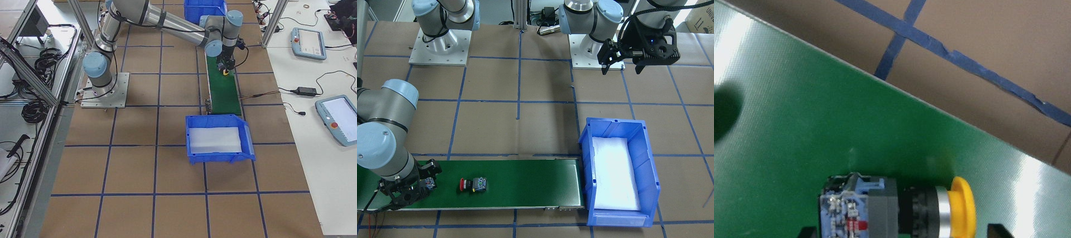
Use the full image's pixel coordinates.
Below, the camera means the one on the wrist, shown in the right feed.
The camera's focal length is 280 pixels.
**Is the yellow-capped push-button switch at pixel (890,217) left or right of the gripper, and by how much, in inches?**
left by 0.3

**wrist cam: the yellow-capped push-button switch at pixel (890,217) above or below the jaws' center line, how far
In inches, please.**
up by 0.8

**Tell me the distance from the viewpoint to the yellow-capped push-button switch at pixel (890,217). In inches, please.**
5.2

